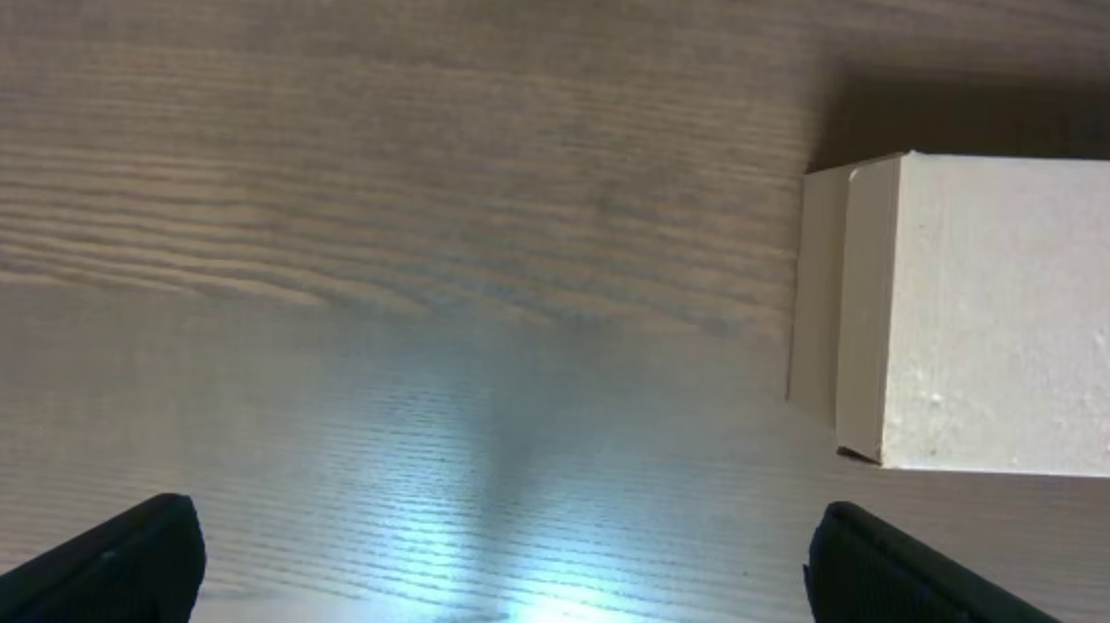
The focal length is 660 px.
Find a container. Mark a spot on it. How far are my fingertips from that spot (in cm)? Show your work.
Where the fingertips would meet: at (495, 535), depth ≈ 9.5 cm
Container: at (985, 311), depth ≈ 27.8 cm
Forward = object depth − fingertip depth = 27.8 − 9.5 = 18.3 cm
Right of the fingertips ≈ 20.7 cm
Down from the fingertips ≈ -3.0 cm
Total distance = √(forward² + right² + down²) = √(18.3² + 20.7² + (-3.0)²) = 27.8 cm
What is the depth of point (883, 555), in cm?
7.8
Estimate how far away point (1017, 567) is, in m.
0.40
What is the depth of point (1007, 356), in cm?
27.9
